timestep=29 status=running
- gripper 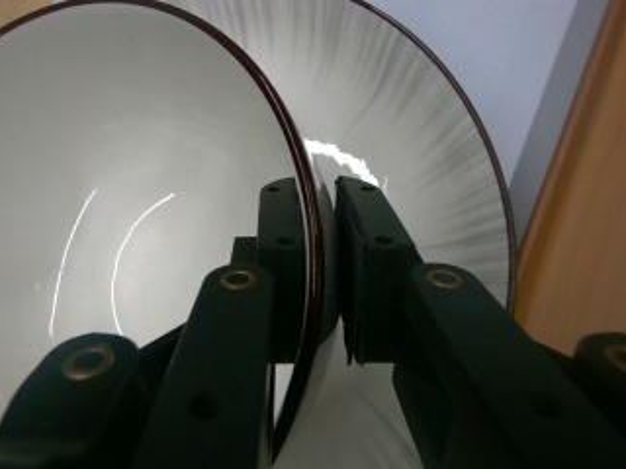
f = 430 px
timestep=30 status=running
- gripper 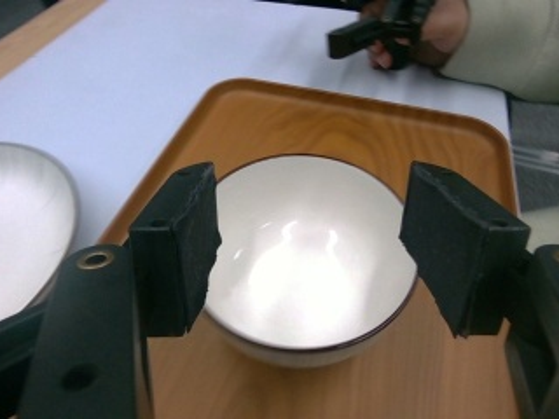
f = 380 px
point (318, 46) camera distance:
43.2 centimetres
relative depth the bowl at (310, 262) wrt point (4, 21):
-172.3 centimetres
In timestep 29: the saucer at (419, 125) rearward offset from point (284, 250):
4.5 centimetres
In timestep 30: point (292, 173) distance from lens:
22.0 centimetres
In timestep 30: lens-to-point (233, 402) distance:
19.9 centimetres
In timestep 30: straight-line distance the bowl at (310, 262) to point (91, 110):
27.5 centimetres
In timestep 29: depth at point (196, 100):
10.9 centimetres
